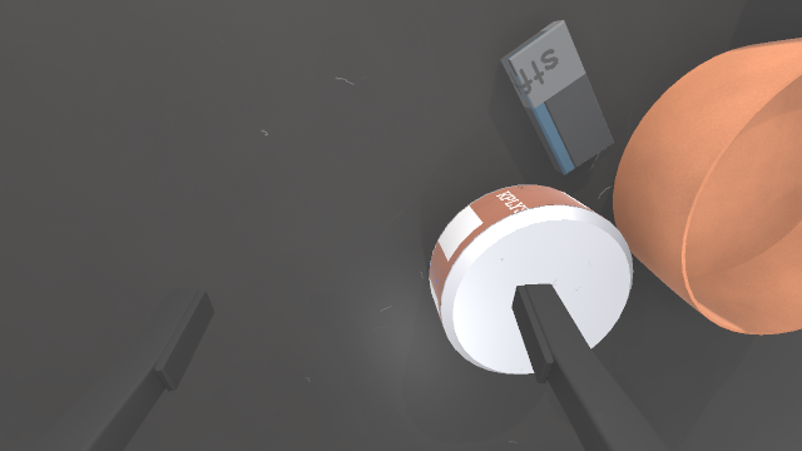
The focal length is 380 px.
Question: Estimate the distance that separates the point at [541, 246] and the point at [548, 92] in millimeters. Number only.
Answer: 61

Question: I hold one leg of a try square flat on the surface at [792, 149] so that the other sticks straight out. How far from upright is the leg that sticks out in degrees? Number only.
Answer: 0

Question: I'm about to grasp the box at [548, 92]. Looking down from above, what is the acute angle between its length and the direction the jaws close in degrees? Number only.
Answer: 56

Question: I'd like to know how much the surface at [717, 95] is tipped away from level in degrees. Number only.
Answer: 86

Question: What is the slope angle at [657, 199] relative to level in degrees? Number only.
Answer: 86

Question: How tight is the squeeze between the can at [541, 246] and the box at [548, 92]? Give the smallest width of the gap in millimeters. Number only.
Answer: 8

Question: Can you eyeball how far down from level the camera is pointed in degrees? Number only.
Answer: 65

